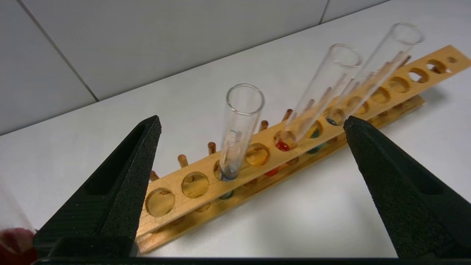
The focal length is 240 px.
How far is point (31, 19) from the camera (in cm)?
22.7
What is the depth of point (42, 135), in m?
0.315
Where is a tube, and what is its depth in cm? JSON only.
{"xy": [404, 37], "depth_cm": 14.4}
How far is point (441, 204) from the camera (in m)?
0.070
